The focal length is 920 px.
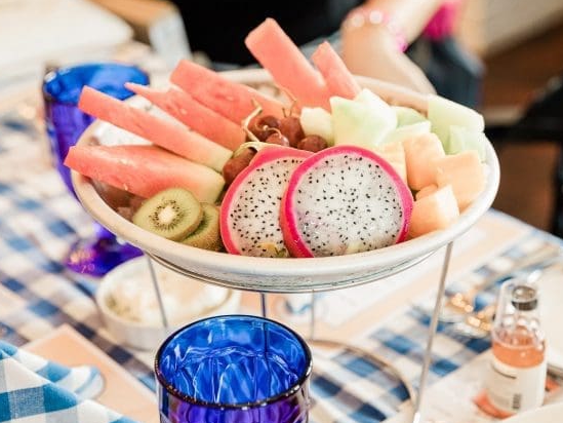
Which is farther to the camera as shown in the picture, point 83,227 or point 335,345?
point 83,227

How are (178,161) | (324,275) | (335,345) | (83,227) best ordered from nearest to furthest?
(324,275) → (178,161) → (335,345) → (83,227)

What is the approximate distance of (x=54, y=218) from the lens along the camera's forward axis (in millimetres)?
1285

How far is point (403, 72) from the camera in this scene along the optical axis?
1.25 meters

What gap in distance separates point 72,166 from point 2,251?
0.46 meters

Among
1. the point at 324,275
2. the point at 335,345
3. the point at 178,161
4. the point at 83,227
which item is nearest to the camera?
the point at 324,275

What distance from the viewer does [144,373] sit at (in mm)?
971

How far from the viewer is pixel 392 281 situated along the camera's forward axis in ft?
3.66

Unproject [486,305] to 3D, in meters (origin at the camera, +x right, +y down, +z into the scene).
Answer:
(0.24, 0.11, 1.06)

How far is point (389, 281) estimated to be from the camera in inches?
44.0

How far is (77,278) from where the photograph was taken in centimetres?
114

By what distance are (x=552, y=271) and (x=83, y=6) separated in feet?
3.56

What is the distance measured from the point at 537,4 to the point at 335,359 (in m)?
3.31

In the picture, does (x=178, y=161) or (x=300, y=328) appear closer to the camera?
(x=178, y=161)

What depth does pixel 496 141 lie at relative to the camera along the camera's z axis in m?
1.81

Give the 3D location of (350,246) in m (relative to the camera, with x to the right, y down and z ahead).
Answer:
(0.05, 0.03, 0.72)

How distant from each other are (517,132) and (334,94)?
0.96 metres

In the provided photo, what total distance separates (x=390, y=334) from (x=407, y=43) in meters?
0.63

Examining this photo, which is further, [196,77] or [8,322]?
[8,322]

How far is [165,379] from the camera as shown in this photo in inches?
26.7

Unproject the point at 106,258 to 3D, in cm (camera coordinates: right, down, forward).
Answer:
(-22, 6, 117)

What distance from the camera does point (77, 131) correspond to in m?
1.12

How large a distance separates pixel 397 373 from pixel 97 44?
99cm
